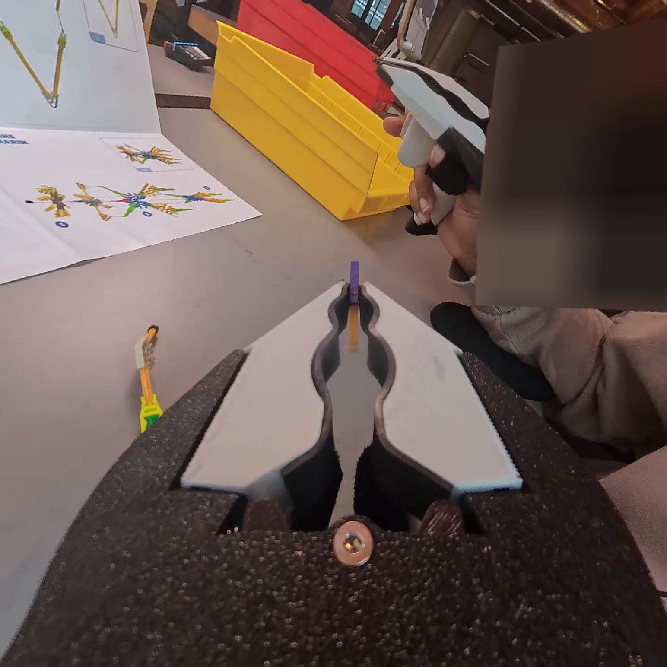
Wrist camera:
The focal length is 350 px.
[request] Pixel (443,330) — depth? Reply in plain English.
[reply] Approximately 15.1 inches.
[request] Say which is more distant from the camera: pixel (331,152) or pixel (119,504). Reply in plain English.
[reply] Pixel (331,152) is the more distant one.
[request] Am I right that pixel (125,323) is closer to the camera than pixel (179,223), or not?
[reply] yes
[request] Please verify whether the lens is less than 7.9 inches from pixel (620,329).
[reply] no
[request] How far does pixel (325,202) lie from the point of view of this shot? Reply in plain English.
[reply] Somewhere near 18.4 inches.
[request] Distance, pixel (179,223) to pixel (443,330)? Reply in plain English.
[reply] ~11.1 inches
